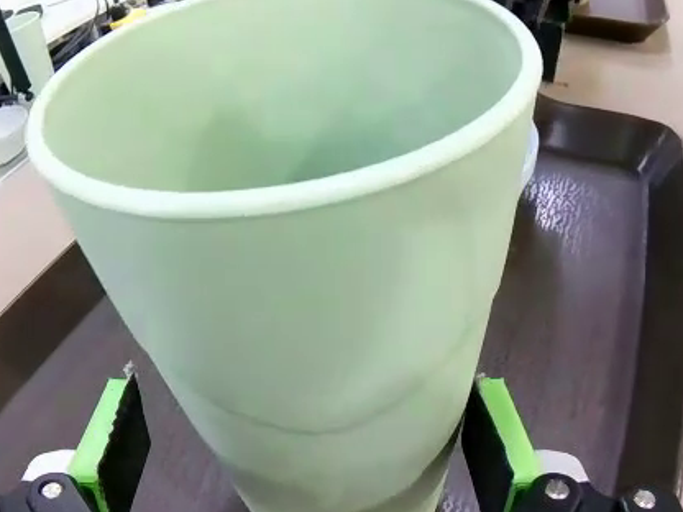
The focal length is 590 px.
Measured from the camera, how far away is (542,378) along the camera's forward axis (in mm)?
229

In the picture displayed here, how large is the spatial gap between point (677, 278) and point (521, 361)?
0.272ft

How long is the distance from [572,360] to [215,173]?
0.584 ft

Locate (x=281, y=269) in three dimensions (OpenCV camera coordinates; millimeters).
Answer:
(-7, 2, 68)

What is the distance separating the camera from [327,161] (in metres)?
0.126

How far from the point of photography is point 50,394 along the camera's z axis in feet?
0.799

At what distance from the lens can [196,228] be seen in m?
0.063

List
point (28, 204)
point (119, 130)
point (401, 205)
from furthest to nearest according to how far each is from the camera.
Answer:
point (28, 204) → point (119, 130) → point (401, 205)

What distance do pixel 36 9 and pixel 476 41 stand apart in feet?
3.981

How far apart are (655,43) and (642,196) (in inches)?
10.02

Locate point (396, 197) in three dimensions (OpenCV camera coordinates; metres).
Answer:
(0.006, -0.006, 0.064)

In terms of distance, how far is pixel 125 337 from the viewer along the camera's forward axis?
267 mm

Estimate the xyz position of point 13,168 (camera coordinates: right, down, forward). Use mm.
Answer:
(-432, -113, 699)

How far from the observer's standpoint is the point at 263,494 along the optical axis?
134 millimetres

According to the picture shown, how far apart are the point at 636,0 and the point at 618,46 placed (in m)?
0.147

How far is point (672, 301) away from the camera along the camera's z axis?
0.231 meters

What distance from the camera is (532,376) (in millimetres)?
231

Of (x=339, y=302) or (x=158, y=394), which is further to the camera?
(x=158, y=394)

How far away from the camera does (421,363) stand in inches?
3.61

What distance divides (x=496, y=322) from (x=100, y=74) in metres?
0.202

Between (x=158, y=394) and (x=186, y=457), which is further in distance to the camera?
(x=158, y=394)

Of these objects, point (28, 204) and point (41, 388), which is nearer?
point (41, 388)

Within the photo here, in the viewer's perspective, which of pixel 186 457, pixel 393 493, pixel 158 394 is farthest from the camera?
pixel 158 394
